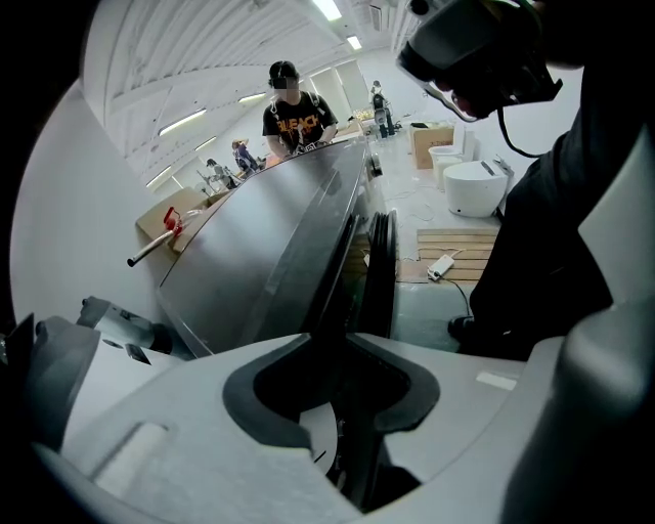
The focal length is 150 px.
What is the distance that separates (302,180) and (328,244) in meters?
0.222

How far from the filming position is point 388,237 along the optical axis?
32.9cm

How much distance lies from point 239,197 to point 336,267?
0.490m

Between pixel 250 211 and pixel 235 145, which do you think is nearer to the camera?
pixel 250 211

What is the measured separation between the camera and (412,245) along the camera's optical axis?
4.375 ft

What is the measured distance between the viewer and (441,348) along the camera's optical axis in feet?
2.179

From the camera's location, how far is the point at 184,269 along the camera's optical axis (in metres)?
0.301

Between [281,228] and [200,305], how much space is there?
0.175 meters

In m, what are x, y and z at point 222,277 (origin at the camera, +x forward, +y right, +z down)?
(0.208, -0.160, 0.030)

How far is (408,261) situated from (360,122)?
472.7cm

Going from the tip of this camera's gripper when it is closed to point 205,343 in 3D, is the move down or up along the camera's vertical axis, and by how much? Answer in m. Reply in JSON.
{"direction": "down", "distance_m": 0.050}

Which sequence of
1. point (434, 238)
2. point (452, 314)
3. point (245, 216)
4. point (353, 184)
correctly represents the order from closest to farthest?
point (353, 184) < point (245, 216) < point (452, 314) < point (434, 238)

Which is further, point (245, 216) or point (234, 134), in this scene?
point (234, 134)

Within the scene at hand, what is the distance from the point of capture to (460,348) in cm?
61.2

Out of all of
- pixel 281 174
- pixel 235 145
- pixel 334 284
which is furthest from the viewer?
pixel 235 145

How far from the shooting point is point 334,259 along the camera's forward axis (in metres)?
0.152

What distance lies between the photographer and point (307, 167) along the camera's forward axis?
367 mm

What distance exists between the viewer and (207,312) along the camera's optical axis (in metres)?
0.174

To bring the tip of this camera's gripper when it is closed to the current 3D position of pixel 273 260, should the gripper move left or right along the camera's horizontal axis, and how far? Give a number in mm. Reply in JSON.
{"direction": "left", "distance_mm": 74}

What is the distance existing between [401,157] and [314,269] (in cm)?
348.7

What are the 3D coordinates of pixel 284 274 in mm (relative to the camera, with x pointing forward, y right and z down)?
(162, -47, 18)

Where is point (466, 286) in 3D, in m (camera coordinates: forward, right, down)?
(0.821, 0.932, 0.190)

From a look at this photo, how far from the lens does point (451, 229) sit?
4.003 ft

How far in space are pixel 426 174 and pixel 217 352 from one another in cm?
282.8

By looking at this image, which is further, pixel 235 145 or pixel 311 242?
pixel 235 145

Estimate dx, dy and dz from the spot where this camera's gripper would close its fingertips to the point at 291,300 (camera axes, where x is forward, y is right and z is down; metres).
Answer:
(0.028, -0.042, -0.014)

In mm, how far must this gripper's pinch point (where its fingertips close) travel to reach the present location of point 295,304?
45
